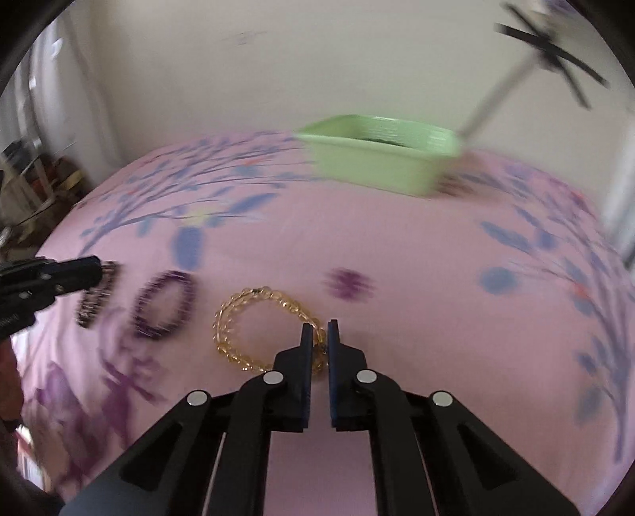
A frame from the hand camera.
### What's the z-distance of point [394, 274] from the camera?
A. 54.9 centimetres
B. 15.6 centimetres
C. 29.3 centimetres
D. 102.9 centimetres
B.

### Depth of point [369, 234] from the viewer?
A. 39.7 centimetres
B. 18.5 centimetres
B.

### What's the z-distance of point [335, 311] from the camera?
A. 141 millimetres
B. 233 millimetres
A.

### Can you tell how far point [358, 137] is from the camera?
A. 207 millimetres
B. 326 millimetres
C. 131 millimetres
B.

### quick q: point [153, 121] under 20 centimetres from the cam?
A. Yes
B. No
B.

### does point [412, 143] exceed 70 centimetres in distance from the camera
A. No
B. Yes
A.

